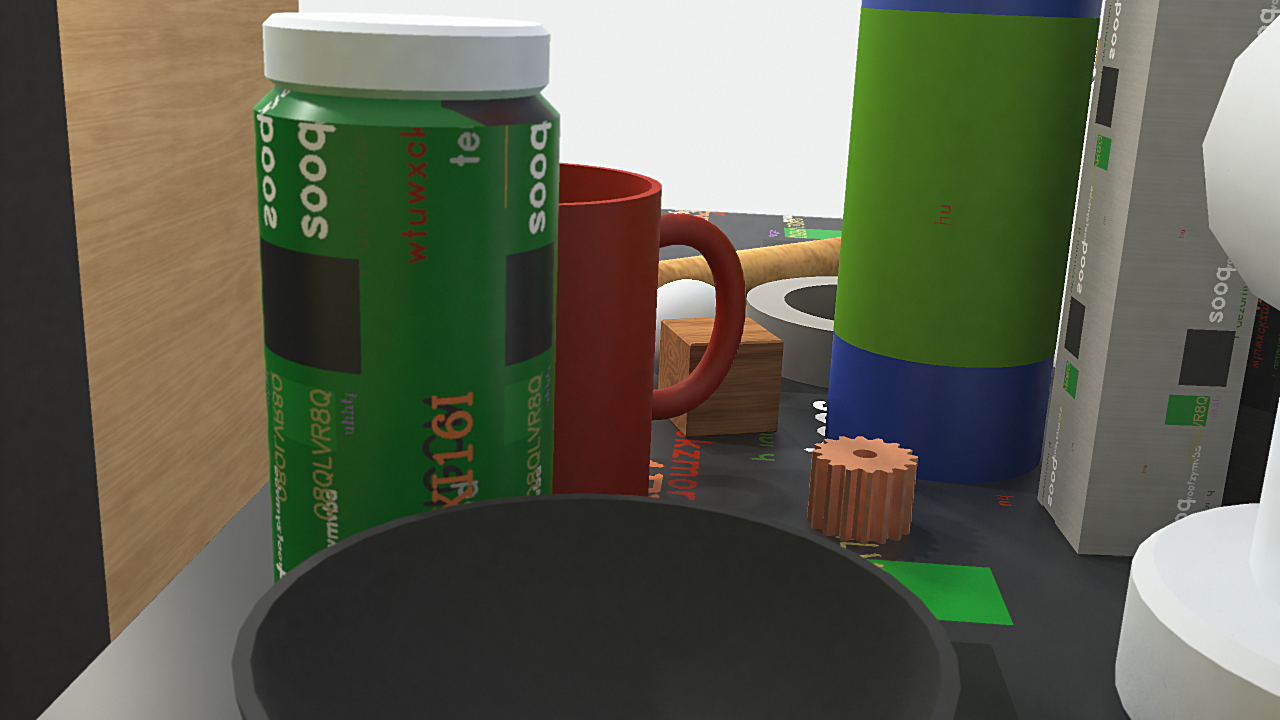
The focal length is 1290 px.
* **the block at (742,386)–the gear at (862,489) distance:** 9.4 centimetres
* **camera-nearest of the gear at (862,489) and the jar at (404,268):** the jar
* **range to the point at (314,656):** 24.4 centimetres
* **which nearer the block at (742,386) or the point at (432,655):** the point at (432,655)
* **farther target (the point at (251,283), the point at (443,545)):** the point at (251,283)
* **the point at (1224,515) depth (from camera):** 31.7 centimetres
